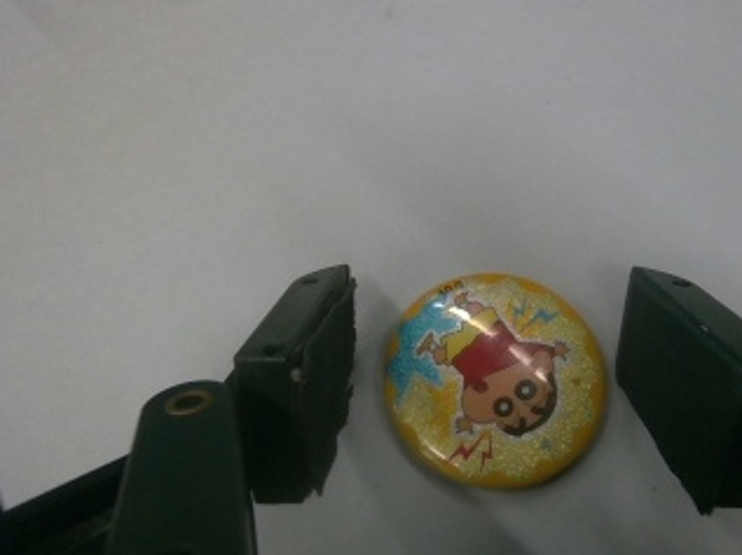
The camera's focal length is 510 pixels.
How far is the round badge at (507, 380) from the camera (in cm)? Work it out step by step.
Physical span ≈ 4.5 cm
Edges: (385, 380), (605, 380)
Span in the image = 605 − 385 = 220 px
Distance = focal length × physical span ÷ span in the image = 510 × 4.5 ÷ 220 = 10.4 cm
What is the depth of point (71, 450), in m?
0.101
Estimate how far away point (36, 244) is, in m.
0.122
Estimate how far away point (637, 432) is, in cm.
10.3
